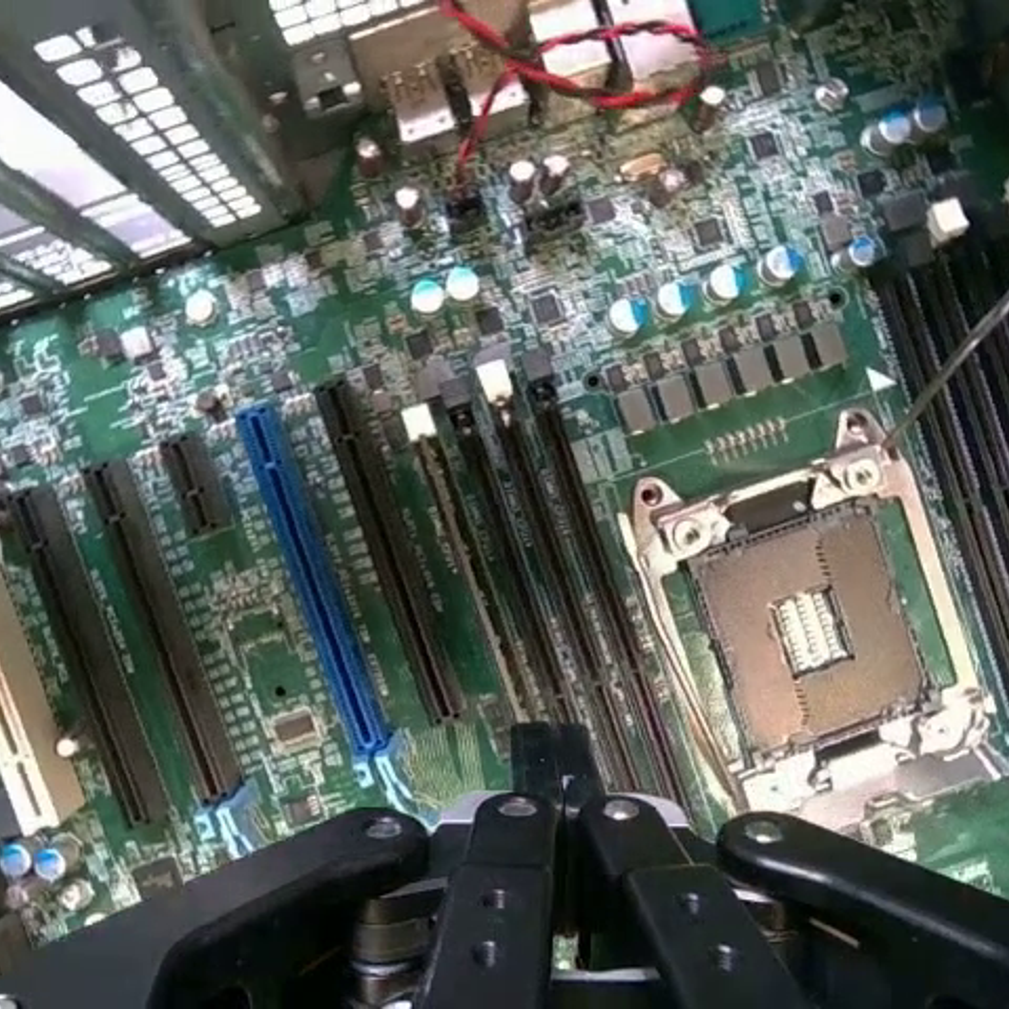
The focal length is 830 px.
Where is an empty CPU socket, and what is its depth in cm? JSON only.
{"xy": [816, 631], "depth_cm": 21.4}
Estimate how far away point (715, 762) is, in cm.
21.4
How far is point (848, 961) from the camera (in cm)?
9.4
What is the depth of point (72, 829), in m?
0.21
